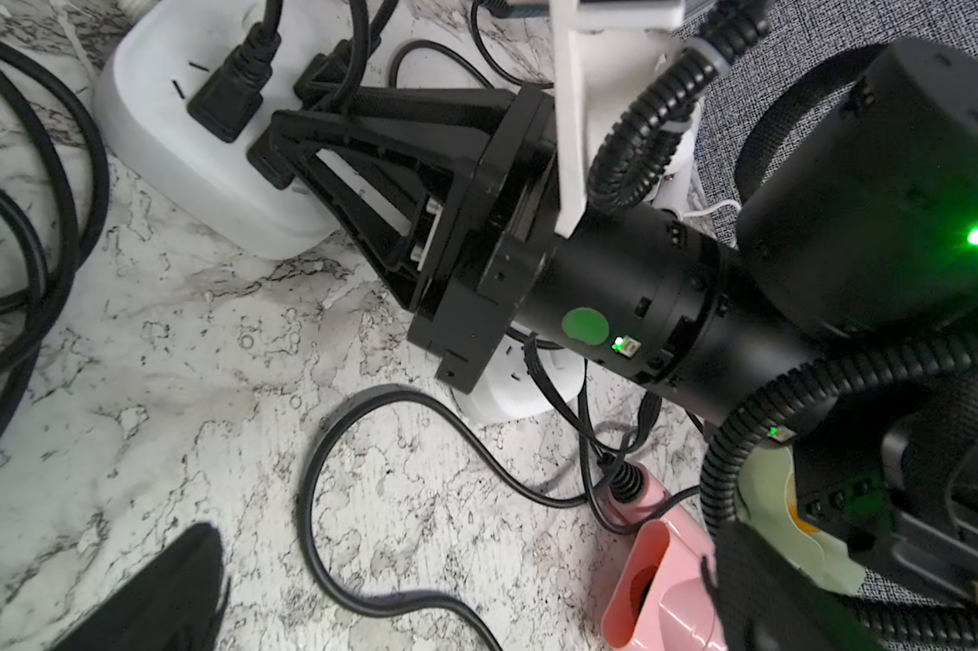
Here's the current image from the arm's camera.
Input: Is the gripper more to the left than the pink blow dryer is? Write 1 for yes and 0 for no.
Output: 1
Input: Check whether the black plug near 222,105 lies right of the TCP. Write 1 for yes and 0 for no.
Output: 0
Input: Going 2.8 inches along the direction the fingers point: short of the pink blow dryer still? Write 1 for yes and 0 for no.
Output: 1
Input: Vertically, in the tool's frame, how far is it from the tool tip's line to the black plug near 222,105? Spell it out.
Output: Two inches up.
Input: How far must I push the gripper forward so the fingertips line up with the black plug near 222,105? Spell it out.
Output: Four inches.
